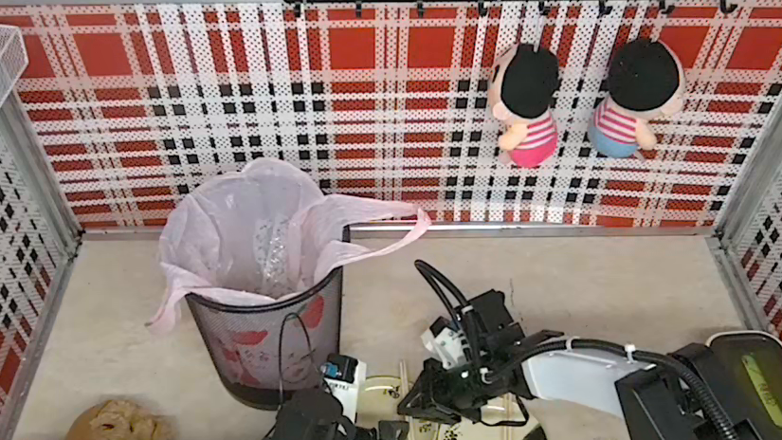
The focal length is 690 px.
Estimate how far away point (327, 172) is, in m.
1.21
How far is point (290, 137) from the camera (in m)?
1.14
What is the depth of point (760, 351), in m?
0.99
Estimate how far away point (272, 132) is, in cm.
113.8
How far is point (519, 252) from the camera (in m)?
1.22
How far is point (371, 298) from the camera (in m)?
1.14
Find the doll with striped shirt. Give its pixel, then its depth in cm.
(619, 129), 100.7 cm
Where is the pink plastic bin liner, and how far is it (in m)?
(247, 230), 0.967 m
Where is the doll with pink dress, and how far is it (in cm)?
(530, 139), 100.5 cm
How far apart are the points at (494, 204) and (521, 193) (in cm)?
5.3
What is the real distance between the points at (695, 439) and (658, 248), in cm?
71.8
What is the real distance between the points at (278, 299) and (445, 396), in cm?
26.5
